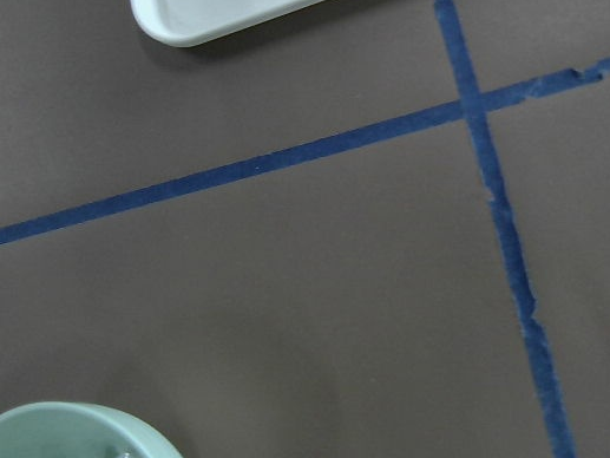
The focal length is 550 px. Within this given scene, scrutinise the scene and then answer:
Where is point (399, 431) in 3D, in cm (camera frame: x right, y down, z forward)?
(4.5, 9.6, 25.7)

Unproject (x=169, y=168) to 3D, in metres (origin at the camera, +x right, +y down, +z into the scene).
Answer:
(-0.076, -0.034, 0.308)

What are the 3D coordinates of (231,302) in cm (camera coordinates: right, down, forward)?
(-3.8, 3.9, 28.9)

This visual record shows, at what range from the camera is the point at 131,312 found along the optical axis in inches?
12.00

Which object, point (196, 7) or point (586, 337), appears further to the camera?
point (196, 7)

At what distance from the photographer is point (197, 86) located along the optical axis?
0.309 metres

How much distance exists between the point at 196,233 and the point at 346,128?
0.099 m

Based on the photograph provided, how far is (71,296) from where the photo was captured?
1.040 ft

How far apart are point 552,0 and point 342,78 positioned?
0.108m

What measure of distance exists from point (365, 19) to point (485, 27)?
6.1 centimetres

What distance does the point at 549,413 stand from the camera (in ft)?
0.787

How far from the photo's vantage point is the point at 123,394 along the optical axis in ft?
0.985

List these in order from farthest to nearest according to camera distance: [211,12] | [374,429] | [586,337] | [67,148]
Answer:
[67,148] → [211,12] → [374,429] → [586,337]

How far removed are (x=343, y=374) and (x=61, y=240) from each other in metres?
0.182

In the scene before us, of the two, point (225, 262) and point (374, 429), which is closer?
point (374, 429)

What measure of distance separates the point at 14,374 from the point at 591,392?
0.307 meters

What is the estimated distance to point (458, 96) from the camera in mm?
267

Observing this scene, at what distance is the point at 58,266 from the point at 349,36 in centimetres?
21.0

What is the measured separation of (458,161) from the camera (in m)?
0.264

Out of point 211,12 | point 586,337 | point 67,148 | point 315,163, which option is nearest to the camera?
point 586,337

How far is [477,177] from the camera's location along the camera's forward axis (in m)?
0.260

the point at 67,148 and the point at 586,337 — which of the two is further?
the point at 67,148

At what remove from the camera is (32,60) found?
34.4 centimetres
